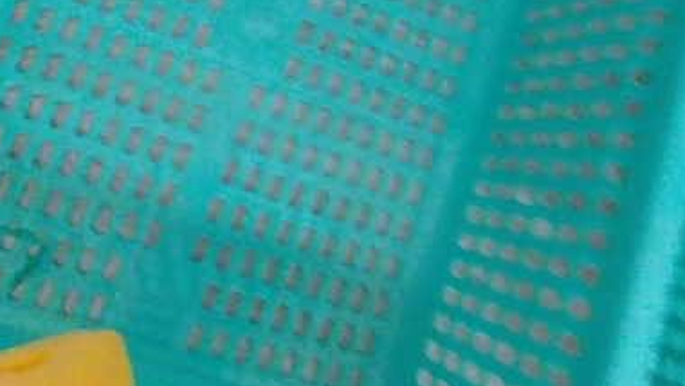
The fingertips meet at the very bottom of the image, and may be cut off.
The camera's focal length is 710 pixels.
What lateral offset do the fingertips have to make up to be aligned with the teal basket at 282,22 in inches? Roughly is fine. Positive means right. -2
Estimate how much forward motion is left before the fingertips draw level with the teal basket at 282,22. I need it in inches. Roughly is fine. 8
